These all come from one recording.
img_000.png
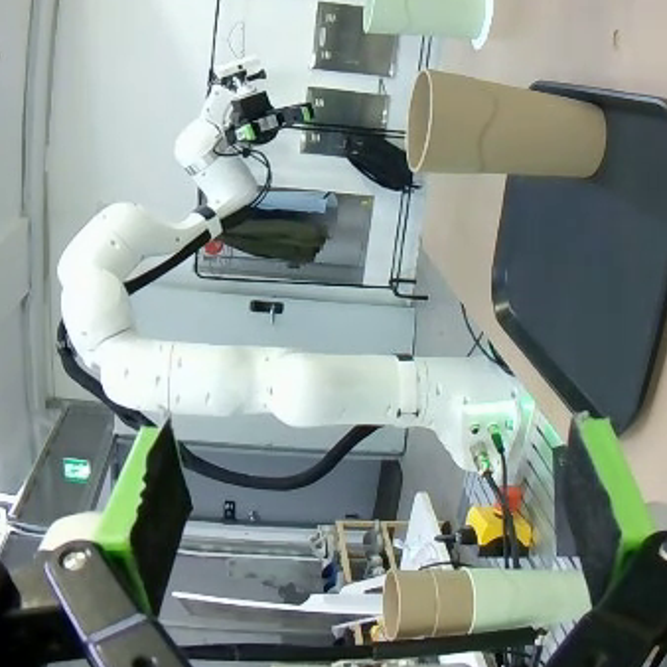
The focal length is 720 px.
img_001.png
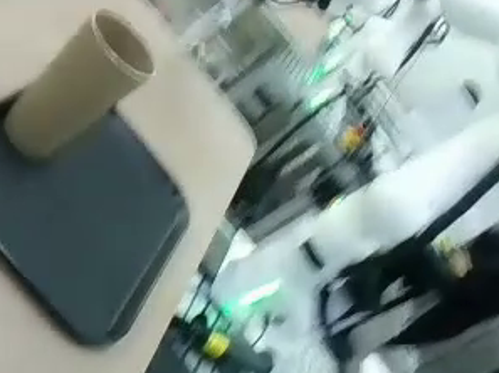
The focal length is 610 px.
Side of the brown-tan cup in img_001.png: left.
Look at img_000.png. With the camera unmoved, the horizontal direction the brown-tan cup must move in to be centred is left.
